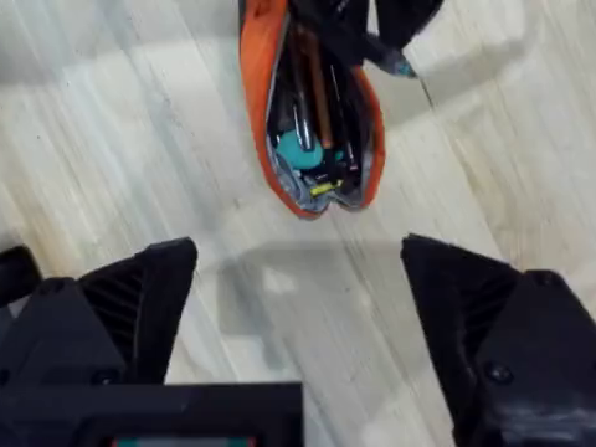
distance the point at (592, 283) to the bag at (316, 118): 12 in.
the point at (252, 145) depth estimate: 17 in.
